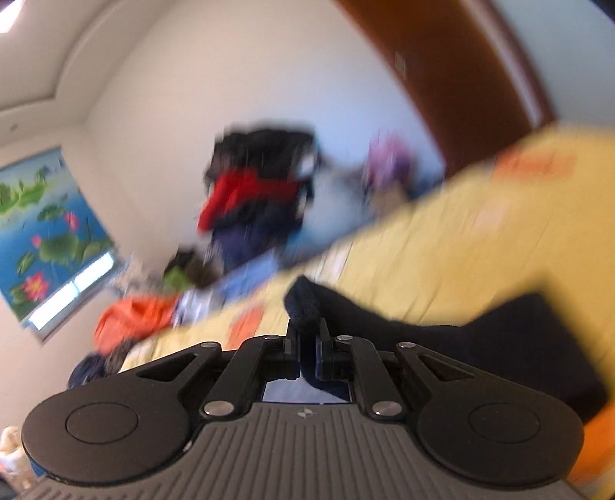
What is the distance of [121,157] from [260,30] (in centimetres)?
185.1

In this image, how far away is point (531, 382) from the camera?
0.444 feet

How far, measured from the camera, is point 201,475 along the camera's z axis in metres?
0.036

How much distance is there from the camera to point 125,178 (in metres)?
2.476

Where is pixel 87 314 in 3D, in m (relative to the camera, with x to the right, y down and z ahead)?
(-1.741, 0.461, 1.764)

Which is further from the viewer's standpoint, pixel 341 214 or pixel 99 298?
pixel 99 298

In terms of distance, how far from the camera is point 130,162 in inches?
93.95

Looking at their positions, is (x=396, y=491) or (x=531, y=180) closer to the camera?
(x=396, y=491)

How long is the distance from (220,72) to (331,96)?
0.928 metres

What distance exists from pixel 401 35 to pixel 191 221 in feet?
7.942

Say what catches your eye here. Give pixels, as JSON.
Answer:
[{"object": "lotus-print blind", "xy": [46, 231]}]

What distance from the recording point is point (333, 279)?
0.448m

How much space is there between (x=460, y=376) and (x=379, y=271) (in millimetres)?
327

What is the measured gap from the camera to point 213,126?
2113mm

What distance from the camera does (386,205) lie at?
1.701 meters

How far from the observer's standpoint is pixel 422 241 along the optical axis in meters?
0.380

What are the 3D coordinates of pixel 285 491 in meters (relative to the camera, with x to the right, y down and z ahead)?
(-0.003, 0.037, 0.034)
